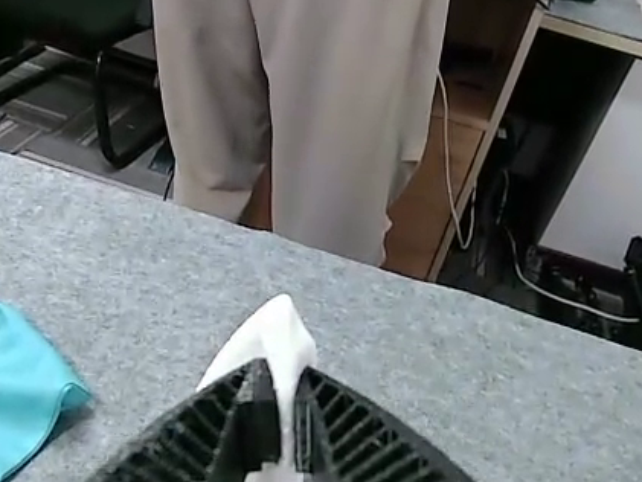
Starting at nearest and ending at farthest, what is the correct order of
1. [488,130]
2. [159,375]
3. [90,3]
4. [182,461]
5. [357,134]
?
[182,461], [159,375], [357,134], [488,130], [90,3]

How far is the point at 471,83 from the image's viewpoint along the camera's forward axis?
3.512ft

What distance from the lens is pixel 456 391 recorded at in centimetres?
48.2

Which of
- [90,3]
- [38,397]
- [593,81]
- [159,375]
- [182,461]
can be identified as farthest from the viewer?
[90,3]

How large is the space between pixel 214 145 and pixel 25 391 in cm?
53.9

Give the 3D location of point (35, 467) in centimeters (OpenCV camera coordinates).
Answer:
(-16.1, 12.8, 38.7)

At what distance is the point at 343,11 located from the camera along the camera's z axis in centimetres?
74.0

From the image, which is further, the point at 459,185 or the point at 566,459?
the point at 459,185

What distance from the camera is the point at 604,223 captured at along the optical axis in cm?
141.7

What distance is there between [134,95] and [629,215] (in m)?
1.388

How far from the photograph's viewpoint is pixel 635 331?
51.71 inches

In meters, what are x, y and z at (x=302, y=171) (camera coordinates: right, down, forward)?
(-0.023, -0.086, 0.865)

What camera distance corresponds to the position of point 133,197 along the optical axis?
58.9cm

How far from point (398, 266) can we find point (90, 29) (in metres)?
0.911

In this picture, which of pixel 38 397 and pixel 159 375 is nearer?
pixel 38 397

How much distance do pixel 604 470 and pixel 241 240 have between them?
1.028 feet

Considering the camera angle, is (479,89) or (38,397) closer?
(38,397)

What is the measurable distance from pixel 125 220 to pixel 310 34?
325 millimetres

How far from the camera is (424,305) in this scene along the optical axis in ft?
1.781

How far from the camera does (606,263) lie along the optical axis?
57.34 inches

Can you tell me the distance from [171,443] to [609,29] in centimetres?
114.1

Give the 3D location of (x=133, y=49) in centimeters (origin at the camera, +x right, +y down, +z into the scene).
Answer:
(-56.1, -57.2, 208.2)

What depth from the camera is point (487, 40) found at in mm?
1099
